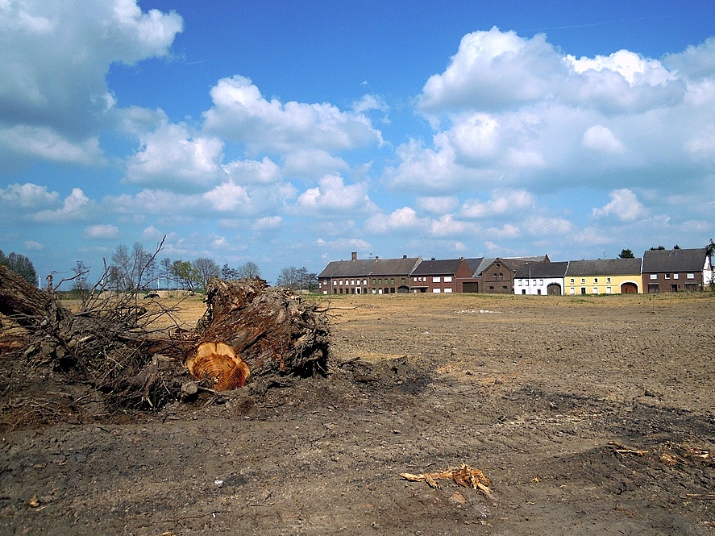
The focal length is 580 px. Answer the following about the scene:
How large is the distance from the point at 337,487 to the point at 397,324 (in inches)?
719

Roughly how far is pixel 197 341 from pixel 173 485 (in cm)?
380

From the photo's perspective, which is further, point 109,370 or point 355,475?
point 109,370

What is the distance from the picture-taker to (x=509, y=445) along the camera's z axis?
672 cm

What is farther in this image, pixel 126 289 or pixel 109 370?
pixel 126 289

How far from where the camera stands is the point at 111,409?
7511 millimetres

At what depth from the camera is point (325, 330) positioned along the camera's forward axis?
34.3 ft

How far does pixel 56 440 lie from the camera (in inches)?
243

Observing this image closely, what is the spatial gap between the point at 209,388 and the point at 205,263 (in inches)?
1268

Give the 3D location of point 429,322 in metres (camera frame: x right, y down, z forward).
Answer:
(3.07, 2.32, 24.65)

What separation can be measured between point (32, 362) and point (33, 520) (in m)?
4.14

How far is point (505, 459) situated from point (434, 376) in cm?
464

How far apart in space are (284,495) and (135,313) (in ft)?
17.1

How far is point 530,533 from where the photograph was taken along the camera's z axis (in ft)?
14.9

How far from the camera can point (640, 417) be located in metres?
7.84

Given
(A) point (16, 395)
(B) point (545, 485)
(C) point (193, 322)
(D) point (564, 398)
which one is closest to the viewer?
(B) point (545, 485)

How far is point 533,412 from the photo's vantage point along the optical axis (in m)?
8.22

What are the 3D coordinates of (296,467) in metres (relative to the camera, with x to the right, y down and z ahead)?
(-0.63, 2.05, 5.92)

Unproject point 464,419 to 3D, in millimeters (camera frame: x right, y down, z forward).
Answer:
(1468, 2077, 7874)

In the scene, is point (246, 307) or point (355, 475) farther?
point (246, 307)

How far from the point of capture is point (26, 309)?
28.5 feet

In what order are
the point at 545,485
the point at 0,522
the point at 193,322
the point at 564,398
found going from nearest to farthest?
the point at 0,522 < the point at 545,485 < the point at 564,398 < the point at 193,322

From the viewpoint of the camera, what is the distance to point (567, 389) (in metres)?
9.64
